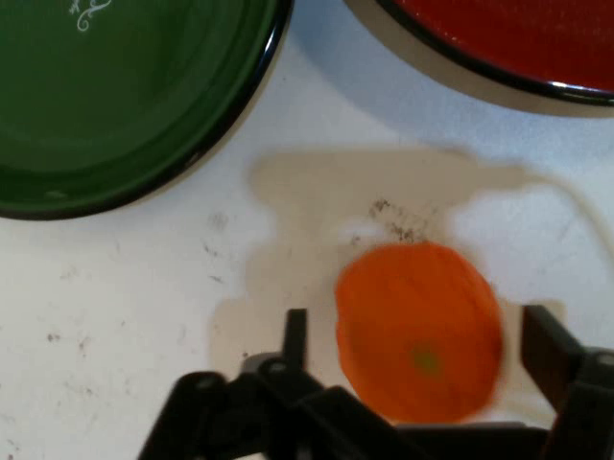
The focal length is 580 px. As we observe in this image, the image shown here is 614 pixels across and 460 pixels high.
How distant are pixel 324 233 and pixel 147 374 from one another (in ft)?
0.352

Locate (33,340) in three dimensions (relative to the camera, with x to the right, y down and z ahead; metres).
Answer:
(-0.132, 0.054, 0.281)

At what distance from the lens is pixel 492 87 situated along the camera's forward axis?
0.223 metres

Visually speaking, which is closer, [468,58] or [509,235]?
[468,58]

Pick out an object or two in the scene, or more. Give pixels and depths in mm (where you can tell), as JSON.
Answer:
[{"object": "orange", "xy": [419, 332]}, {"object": "green plate", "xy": [192, 152], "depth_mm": 225}]

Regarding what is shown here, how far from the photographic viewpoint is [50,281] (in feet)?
0.905

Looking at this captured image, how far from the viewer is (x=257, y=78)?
0.726ft

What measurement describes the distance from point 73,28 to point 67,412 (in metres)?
0.179

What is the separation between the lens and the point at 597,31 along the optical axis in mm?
195

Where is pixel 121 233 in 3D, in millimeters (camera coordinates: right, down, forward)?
(-85, 2, 266)

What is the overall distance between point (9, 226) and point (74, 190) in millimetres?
54

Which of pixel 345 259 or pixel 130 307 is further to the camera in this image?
pixel 130 307

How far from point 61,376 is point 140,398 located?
0.135 ft

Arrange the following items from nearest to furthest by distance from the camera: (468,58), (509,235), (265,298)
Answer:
(468,58) → (509,235) → (265,298)

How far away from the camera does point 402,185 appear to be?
0.785 feet

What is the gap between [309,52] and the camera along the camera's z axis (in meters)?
0.241

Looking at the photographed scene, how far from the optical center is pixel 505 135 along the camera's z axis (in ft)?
0.754

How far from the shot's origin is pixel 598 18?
0.196 meters
